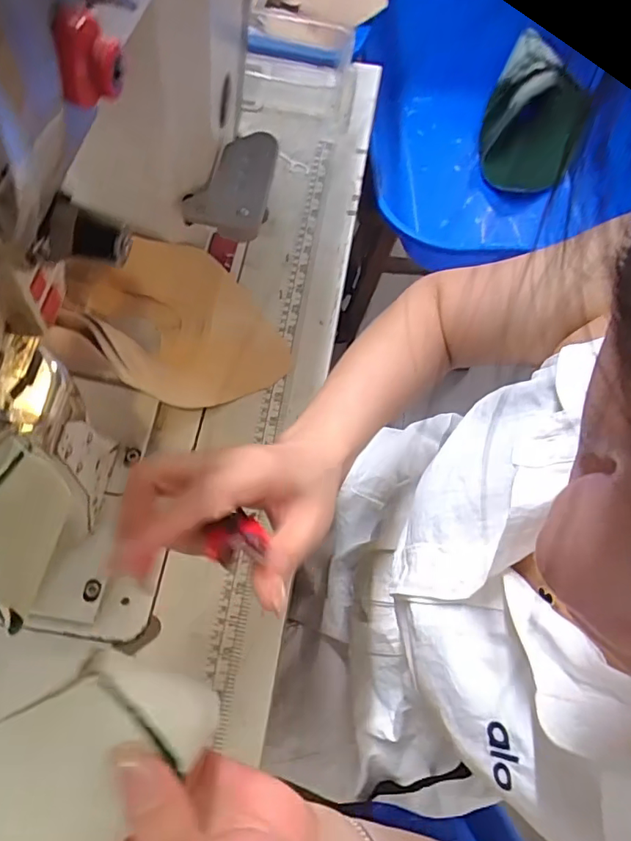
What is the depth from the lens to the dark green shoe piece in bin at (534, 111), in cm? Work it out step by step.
Edge pixels: (554, 48), (497, 191)
True size across the line of sight ≈ 29.1 cm
Size in pixels = √((554 - 497)² + (191 - 48)²) = 154 px
Focal length ≈ 530 px
Distance from the camera = focal length × true size / size in pixels = 530 × 29.1 / 154 = 100.1 cm
